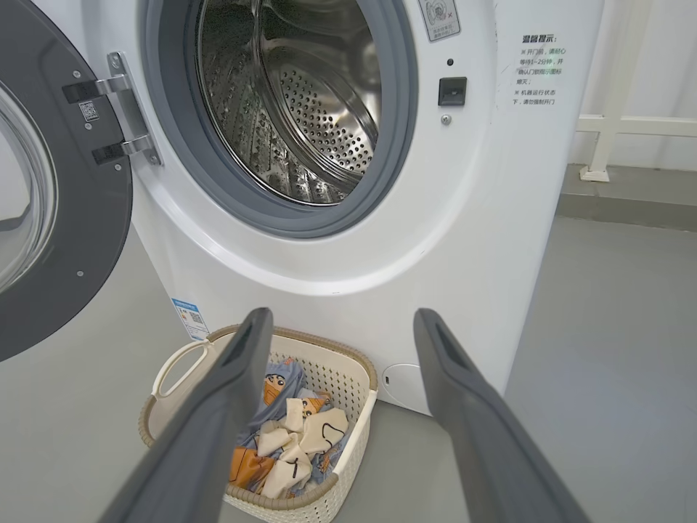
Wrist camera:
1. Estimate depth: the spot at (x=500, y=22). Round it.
About 0.24 m
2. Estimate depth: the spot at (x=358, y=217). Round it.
About 0.39 m
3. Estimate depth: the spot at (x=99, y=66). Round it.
About 0.39 m
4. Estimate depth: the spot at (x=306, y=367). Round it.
About 0.55 m
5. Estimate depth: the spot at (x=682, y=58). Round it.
About 0.80 m
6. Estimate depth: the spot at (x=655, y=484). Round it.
About 0.44 m
